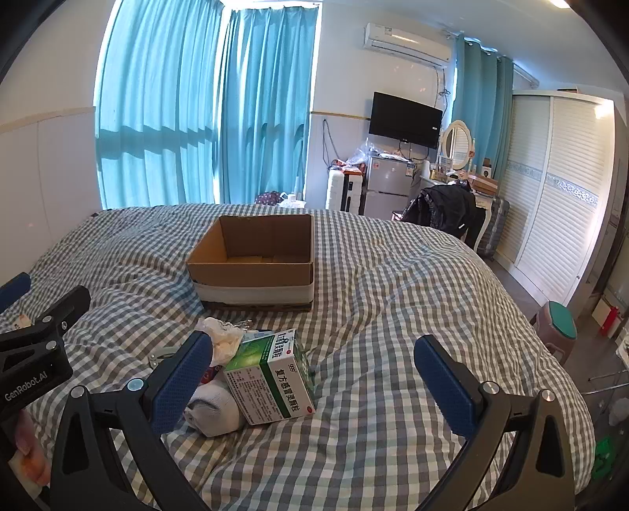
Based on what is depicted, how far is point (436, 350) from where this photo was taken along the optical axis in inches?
3.36

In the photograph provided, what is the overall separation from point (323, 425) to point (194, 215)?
749 millimetres

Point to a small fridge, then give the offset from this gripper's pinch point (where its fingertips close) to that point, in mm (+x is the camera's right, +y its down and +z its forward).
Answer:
(387,189), offset (639, -692, 1855)

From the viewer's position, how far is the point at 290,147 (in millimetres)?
2264

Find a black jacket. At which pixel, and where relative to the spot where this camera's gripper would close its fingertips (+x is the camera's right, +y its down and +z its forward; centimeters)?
(444, 210), offset (76.4, -35.1, 112.7)

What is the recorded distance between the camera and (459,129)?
1876 mm

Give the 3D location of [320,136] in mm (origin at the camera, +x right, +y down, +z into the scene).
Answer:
(54, -1225, 2100)

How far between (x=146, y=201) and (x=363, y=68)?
2.175m

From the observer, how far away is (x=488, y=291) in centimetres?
44.9

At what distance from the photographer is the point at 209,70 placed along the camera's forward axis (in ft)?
4.935

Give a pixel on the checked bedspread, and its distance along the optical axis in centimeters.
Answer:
(393, 295), 46.5 centimeters

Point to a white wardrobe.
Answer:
(558, 204)

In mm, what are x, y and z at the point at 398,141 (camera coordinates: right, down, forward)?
(828, -1206, 2066)

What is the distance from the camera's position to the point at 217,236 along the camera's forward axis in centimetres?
51.4

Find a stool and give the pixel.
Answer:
(560, 330)

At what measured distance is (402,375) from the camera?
9.81 inches

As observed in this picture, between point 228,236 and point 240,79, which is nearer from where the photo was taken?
point 228,236

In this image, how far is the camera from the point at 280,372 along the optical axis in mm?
220

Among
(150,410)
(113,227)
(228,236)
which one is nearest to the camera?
(150,410)

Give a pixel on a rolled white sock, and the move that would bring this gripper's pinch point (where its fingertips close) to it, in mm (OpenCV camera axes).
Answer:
(214,411), offset (-104, 115, 72)

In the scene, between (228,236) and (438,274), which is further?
(228,236)

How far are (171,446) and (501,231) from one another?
9.680 ft

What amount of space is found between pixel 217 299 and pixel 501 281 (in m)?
2.477
